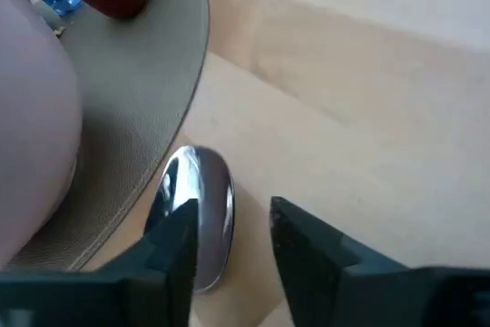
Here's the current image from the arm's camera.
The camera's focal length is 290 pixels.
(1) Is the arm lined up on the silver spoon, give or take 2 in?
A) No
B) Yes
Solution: B
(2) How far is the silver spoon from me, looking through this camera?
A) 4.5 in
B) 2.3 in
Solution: A
